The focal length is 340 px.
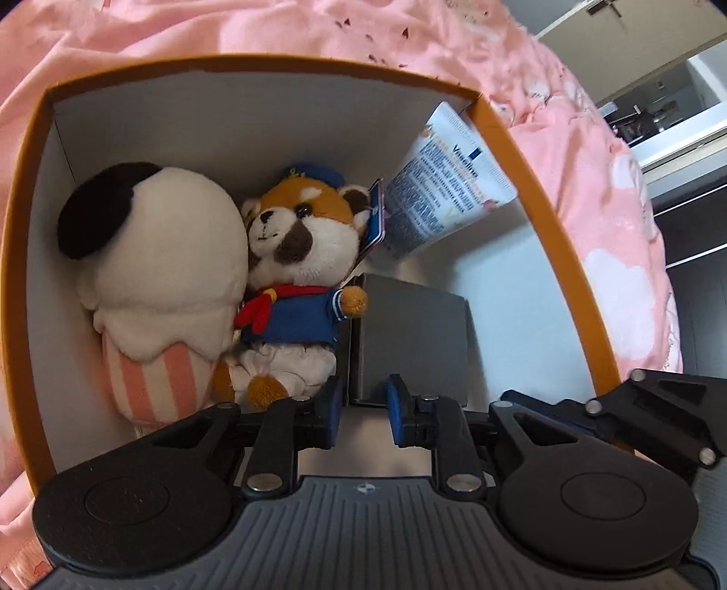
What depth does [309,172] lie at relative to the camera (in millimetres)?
169

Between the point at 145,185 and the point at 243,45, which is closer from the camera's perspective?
the point at 145,185

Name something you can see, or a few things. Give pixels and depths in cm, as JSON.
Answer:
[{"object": "orange carton", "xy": [273, 61], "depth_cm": 10.5}, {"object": "red panda plush", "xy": [300, 254], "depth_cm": 14.8}, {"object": "dark grey flat box", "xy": [410, 335], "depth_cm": 18.5}, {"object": "white Vaseline tube", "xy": [445, 182], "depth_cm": 16.7}, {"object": "ice-cream plush", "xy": [160, 273], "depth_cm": 10.1}]

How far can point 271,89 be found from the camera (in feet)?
0.388

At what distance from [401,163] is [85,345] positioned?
7.12 inches

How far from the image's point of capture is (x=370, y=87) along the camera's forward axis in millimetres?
138

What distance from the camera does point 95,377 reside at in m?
0.098

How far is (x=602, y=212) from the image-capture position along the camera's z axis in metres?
0.263

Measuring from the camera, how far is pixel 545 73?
623mm

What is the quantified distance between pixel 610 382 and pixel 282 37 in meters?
0.308

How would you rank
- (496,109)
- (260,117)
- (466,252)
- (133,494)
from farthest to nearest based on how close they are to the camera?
(496,109) → (466,252) → (260,117) → (133,494)

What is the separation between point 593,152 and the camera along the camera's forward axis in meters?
0.346

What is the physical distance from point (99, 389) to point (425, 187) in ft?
0.602

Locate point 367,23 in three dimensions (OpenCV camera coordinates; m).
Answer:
(0.003, -0.315, 0.285)

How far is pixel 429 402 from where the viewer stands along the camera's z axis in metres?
0.104

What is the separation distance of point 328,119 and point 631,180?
0.480m

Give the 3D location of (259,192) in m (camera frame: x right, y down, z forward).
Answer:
(-0.060, -0.064, 0.180)

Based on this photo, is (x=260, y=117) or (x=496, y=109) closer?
(x=260, y=117)
